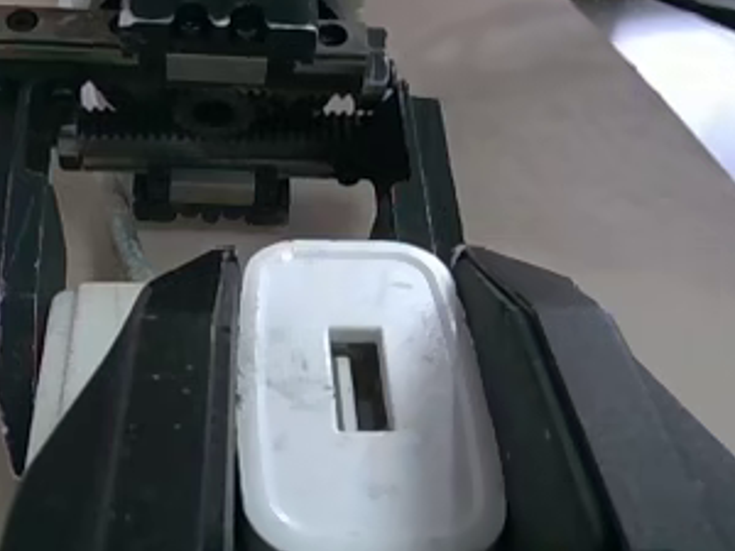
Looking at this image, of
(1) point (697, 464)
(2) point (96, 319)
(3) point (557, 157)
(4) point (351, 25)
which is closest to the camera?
(1) point (697, 464)

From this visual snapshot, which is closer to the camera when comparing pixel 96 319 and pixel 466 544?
pixel 466 544

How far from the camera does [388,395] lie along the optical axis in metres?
0.09

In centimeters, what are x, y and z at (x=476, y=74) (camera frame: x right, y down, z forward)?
(3.3, -6.1, 29.9)

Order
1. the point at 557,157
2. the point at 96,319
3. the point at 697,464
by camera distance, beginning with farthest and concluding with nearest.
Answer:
the point at 557,157
the point at 96,319
the point at 697,464

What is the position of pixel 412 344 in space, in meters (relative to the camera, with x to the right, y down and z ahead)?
(0.004, 0.006, 0.092)

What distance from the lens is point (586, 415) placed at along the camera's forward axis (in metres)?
0.07

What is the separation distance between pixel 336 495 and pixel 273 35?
109 mm

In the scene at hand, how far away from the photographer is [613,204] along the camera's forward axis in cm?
25.8

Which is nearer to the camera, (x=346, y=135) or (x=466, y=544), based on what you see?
(x=466, y=544)

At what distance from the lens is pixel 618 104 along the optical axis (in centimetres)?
29.4

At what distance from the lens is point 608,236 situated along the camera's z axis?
248 mm

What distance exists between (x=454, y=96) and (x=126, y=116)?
127 mm

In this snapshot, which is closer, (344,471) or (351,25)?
(344,471)

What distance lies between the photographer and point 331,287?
96mm

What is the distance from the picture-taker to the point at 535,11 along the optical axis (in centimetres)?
33.2

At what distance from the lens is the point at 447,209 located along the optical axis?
0.560 feet

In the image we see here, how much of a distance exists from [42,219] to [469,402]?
100 mm

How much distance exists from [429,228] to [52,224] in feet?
0.21

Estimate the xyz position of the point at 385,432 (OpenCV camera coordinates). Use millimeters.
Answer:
(1, 13, 83)

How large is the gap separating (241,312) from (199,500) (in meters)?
0.03

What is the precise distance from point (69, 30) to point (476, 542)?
126mm

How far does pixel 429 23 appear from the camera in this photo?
1.049 feet
